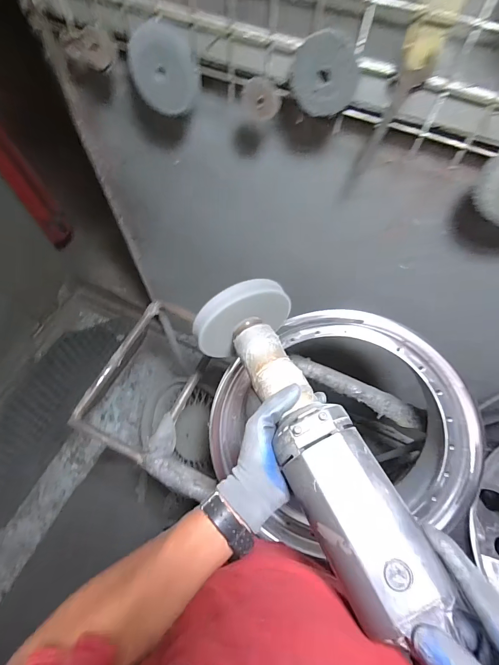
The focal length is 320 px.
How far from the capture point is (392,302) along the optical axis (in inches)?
30.57

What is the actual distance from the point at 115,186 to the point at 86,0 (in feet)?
1.212

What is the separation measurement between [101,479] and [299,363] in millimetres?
952

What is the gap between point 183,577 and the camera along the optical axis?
316 mm

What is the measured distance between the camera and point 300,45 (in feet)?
1.308

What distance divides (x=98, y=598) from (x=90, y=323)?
53.00 inches

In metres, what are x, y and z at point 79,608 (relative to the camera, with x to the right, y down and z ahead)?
(-0.155, 0.251, 0.295)

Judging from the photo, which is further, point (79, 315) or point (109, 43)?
point (79, 315)

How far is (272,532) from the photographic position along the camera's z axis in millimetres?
573

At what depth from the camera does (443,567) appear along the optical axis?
0.940 ft

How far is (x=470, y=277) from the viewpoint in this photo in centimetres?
64.4

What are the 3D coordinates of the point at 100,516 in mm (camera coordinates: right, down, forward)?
(-527, 654, 1151)

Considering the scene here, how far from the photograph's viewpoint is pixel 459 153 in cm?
42.2

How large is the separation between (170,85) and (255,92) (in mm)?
139

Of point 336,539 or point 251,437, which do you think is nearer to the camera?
point 336,539

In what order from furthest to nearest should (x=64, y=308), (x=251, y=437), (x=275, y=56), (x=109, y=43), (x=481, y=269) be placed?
(x=64, y=308), (x=481, y=269), (x=109, y=43), (x=275, y=56), (x=251, y=437)

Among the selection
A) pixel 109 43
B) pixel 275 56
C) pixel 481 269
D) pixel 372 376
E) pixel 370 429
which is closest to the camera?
pixel 275 56

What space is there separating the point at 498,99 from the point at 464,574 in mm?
486

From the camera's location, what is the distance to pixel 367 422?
4.263 ft

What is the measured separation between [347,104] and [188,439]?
0.932 meters

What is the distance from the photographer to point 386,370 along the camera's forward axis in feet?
3.480

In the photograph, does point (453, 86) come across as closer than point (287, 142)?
Yes

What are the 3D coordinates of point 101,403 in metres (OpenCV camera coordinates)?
(-0.601, 0.287, 1.322)
